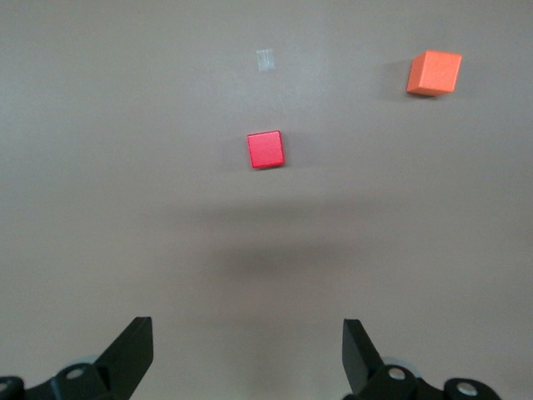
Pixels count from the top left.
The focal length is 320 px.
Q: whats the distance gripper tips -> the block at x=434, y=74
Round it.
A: 0.44 metres
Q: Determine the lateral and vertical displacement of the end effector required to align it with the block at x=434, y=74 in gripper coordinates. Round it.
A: 0.24 metres right and 0.22 metres up
